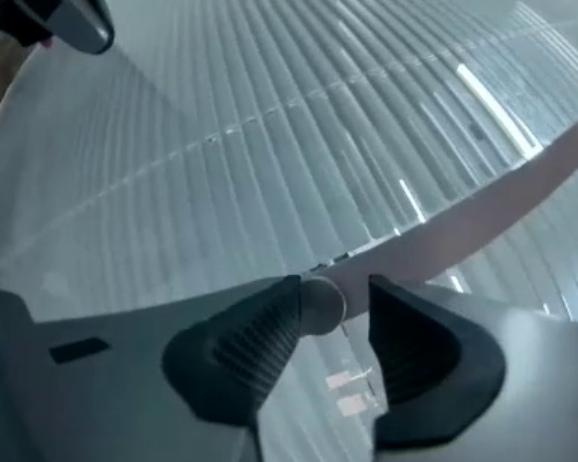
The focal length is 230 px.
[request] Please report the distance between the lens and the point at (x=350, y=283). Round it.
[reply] 13 centimeters, roughly.
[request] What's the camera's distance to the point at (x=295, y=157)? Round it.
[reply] The depth is 19 centimeters.
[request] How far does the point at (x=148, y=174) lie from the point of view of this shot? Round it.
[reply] About 23 centimeters from the camera.
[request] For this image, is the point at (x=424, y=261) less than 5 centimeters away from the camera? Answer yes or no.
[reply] no
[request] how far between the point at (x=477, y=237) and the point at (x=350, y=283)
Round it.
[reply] 9 centimeters
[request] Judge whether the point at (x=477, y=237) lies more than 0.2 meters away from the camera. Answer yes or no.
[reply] no
